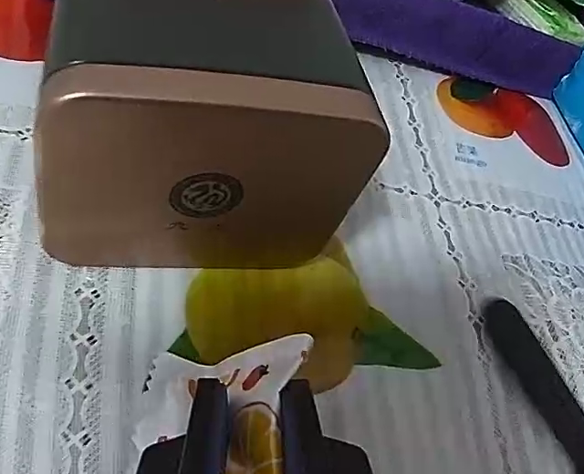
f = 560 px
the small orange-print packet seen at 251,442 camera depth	11.7 centimeters
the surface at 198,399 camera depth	10.8 centimeters
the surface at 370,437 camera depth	14.5 centimeters
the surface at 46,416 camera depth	11.9 centimeters
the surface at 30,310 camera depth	13.3 centimeters
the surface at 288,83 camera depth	12.0 centimeters
